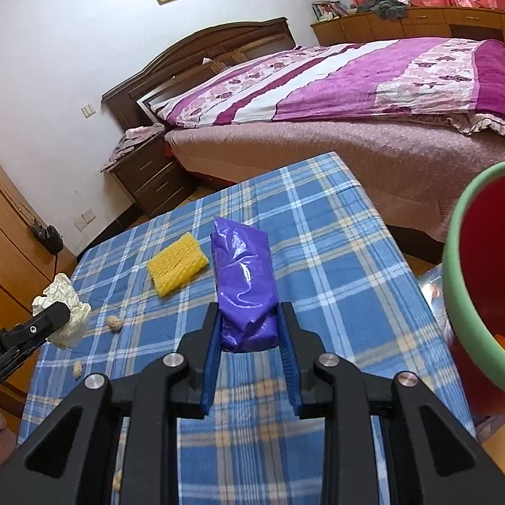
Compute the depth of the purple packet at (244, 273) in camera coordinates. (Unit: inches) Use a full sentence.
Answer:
The distance from the camera to the purple packet at (244, 273) is 5.1 in.
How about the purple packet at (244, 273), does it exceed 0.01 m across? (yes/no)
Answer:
yes
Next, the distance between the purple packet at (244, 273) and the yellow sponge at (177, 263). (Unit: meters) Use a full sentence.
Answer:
Measured point to point, the purple packet at (244, 273) and the yellow sponge at (177, 263) are 0.222 m apart.
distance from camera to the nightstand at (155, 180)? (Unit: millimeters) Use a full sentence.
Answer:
The nightstand at (155, 180) appears at a camera distance of 1683 mm.
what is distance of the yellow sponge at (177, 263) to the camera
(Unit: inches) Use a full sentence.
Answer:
In this image, the depth of the yellow sponge at (177, 263) is roughly 13.1 in.
